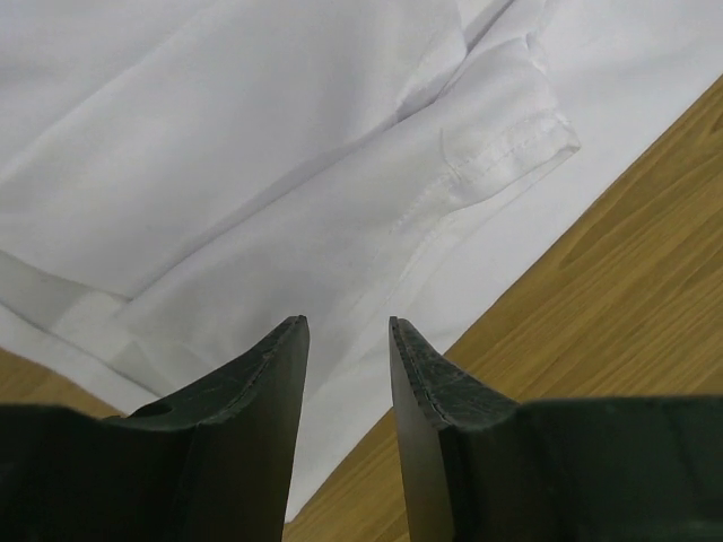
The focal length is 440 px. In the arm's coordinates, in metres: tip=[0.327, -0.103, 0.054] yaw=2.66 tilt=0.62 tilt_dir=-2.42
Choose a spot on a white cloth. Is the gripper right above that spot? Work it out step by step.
White cloth: at (340, 225)
Going straight down, the gripper lands at: (333, 298)
Gap right in the image ≈ 0.003 m
Gap up in the image ≈ 0.029 m
Image right, in the arm's axes = (cos(yaw), sin(yaw)) = (cos(2.66), sin(2.66)) = (-0.886, 0.463)
Image up, in the arm's axes = (-sin(yaw), cos(yaw)) = (-0.463, -0.886)
Move = gap right * image right + gap up * image up = 0.003 * (-0.886, 0.463) + 0.029 * (-0.463, -0.886) = (-0.016, -0.024) m
Target = tip + move = (0.327, -0.103) + (-0.016, -0.024) = (0.311, -0.127) m
Length of the move = sqrt((-0.016)^2 + (-0.024)^2) = 0.029 m
Lined up (within 0.02 m)? 0.029 >= 0.02, so no
